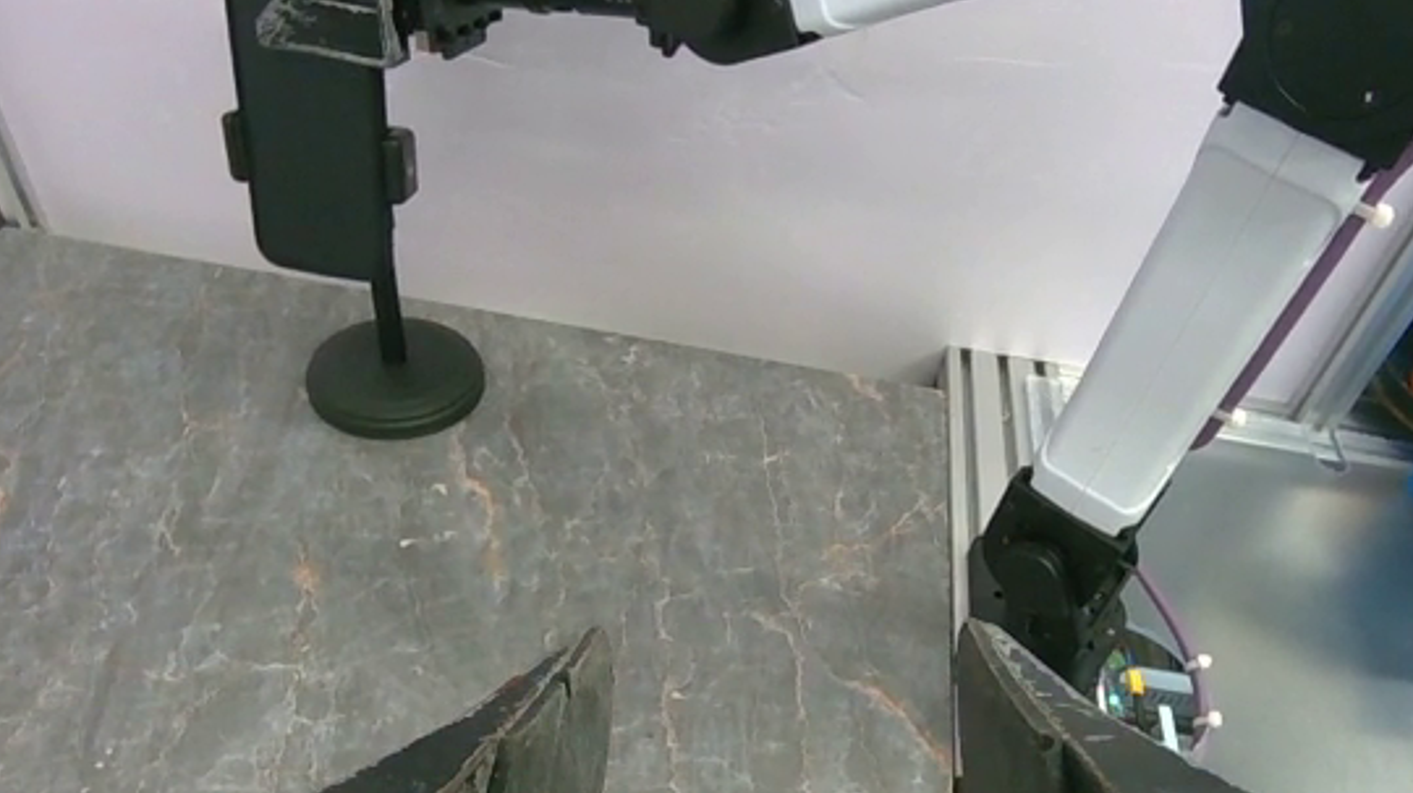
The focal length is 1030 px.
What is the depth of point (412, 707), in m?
0.522
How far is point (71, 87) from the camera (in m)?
0.717
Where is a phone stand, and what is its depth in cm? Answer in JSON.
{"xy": [393, 372], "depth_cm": 67.1}
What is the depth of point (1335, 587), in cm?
68.5
